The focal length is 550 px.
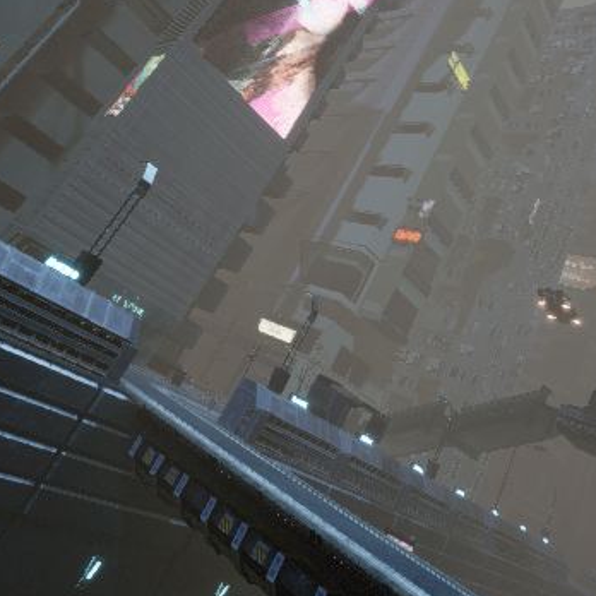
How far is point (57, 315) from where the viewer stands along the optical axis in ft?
55.7

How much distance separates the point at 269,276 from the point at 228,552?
151ft

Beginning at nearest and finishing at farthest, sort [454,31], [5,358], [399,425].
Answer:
[5,358] → [399,425] → [454,31]

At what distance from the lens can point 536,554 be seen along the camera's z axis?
1773 inches

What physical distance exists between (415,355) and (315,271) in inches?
782

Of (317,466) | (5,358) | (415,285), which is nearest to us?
(5,358)

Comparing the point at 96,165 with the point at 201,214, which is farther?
the point at 201,214

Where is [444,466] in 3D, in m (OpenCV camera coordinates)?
(15.82, 17.20, 60.32)

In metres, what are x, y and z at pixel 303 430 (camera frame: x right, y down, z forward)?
(0.45, 5.31, 24.53)

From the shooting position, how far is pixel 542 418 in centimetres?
3628

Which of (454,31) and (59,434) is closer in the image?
(59,434)

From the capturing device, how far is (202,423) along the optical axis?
20439mm

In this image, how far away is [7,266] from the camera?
15847 millimetres

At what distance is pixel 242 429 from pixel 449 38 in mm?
55799

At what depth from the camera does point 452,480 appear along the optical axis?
6136 centimetres

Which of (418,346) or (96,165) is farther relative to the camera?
(418,346)

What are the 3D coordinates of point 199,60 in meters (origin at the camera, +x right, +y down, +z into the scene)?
(-5.26, -12.87, 28.63)

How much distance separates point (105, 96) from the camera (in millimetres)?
29074

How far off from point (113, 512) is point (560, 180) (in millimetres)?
66086

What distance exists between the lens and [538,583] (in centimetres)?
4447

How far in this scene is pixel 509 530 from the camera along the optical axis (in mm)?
41077

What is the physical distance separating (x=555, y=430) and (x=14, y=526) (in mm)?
33055

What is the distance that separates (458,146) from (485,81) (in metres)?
9.60
